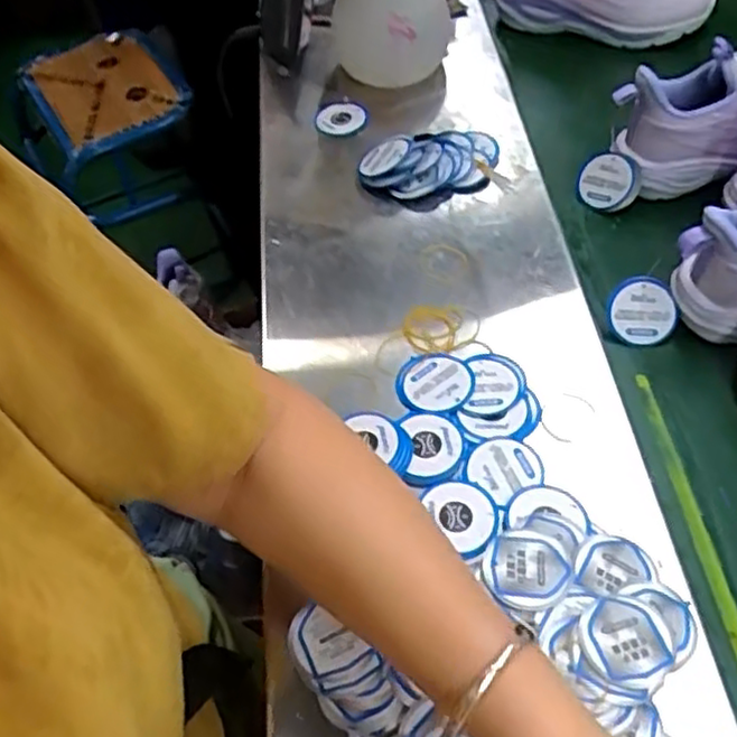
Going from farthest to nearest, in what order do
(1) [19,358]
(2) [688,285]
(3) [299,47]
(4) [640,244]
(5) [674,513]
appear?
(3) [299,47] → (4) [640,244] → (2) [688,285] → (5) [674,513] → (1) [19,358]

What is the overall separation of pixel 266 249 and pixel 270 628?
290 millimetres

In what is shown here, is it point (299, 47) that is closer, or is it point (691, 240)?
point (691, 240)

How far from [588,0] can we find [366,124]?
24.9 centimetres

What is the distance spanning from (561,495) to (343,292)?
0.733ft

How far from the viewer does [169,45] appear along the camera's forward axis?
153.0 cm

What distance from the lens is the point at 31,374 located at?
268mm

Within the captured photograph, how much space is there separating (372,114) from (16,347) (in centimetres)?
49.1

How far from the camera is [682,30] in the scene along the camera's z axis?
0.720 meters

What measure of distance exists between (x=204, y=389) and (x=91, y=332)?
0.196 ft

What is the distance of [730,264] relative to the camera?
0.506 meters

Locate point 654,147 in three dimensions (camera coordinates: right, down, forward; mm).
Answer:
(224, -173, 608)

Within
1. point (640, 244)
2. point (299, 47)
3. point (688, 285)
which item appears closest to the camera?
point (688, 285)

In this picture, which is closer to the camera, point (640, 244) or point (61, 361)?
point (61, 361)

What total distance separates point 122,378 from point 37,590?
8.0 cm

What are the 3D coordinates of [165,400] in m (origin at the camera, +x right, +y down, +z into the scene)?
(-0.081, 0.013, 0.310)

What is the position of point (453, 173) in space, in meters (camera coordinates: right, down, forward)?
(0.067, -0.155, 0.615)

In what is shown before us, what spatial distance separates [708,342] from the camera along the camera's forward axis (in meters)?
0.553

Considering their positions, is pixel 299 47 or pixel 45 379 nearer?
pixel 45 379

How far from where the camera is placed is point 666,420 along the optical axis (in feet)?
1.718

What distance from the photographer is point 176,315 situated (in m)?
0.321

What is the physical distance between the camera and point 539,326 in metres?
0.551

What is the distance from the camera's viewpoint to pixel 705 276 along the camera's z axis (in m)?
0.527
